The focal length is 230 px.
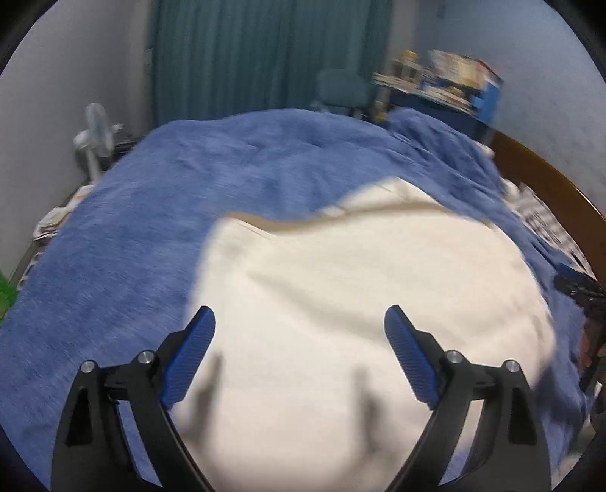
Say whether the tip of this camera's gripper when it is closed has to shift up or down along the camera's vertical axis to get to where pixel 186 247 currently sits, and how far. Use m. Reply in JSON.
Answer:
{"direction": "up", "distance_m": 0.036}

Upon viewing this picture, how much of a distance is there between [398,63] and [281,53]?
1.156 metres

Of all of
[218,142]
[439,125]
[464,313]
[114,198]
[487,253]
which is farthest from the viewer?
[439,125]

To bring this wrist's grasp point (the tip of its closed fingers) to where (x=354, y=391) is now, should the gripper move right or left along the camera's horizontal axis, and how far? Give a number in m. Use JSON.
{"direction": "right", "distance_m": 0.034}

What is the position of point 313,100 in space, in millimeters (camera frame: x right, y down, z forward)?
(111, -1384, 1881)

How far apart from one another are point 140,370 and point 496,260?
338 mm

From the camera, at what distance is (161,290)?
0.277 m

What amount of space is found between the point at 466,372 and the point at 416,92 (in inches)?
64.69

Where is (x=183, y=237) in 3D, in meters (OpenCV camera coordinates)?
(-0.193, -0.017, 0.351)

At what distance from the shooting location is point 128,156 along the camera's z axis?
0.570 meters

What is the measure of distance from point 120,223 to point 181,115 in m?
2.076

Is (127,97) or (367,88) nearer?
(367,88)

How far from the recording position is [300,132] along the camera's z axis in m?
0.727

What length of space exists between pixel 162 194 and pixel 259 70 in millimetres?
1936

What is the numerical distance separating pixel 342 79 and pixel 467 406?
5.100 feet

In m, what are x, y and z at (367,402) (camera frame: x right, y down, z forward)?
(0.042, 0.098, 0.121)

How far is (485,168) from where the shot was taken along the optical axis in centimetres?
71.6

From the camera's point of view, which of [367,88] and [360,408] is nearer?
[360,408]

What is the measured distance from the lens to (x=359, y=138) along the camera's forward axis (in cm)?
76.7

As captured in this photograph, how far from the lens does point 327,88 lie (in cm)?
112.8

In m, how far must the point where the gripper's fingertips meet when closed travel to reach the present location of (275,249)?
0.097

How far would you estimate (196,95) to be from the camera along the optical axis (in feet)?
5.560

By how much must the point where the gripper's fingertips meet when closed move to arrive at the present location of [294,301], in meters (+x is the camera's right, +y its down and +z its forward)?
(-0.005, 0.006, 0.046)

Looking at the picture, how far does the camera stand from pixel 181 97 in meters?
1.657

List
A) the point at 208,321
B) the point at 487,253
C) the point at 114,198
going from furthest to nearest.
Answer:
1. the point at 114,198
2. the point at 487,253
3. the point at 208,321

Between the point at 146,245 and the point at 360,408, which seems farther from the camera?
the point at 146,245

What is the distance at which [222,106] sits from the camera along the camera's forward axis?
6.031 ft
